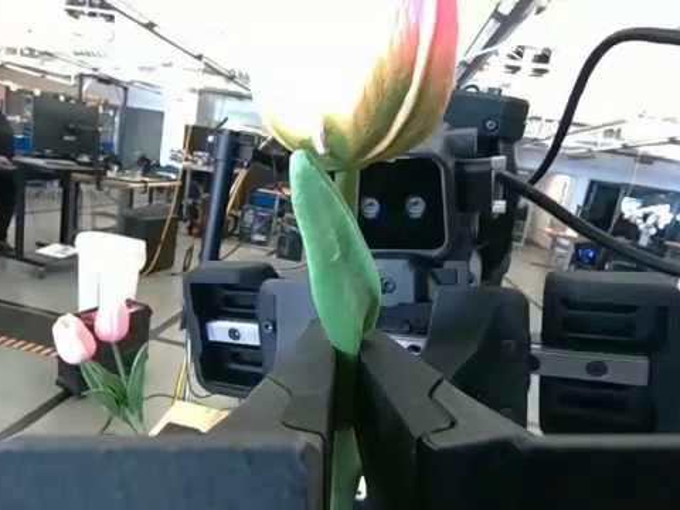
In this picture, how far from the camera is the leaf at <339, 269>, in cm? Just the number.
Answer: 9
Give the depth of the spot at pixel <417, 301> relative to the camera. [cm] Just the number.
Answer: 19
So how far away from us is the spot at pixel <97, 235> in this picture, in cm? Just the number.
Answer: 286
